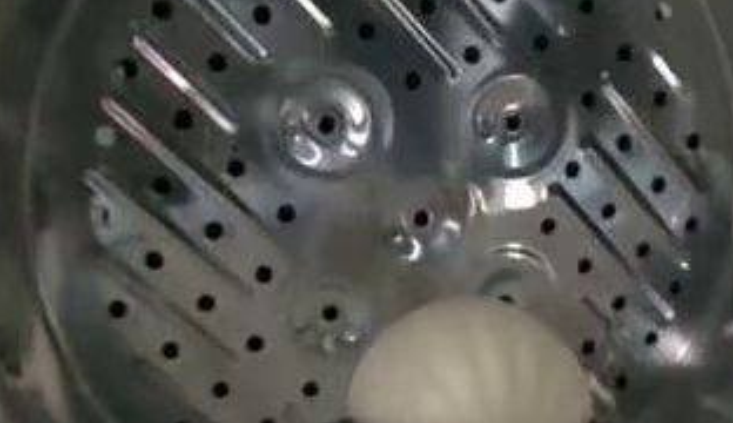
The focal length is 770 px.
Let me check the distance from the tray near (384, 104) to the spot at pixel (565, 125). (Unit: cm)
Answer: roughly 7.2 cm
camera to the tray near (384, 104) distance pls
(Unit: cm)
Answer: roughly 28.9 cm
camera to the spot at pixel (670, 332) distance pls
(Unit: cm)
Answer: roughly 31.4 cm
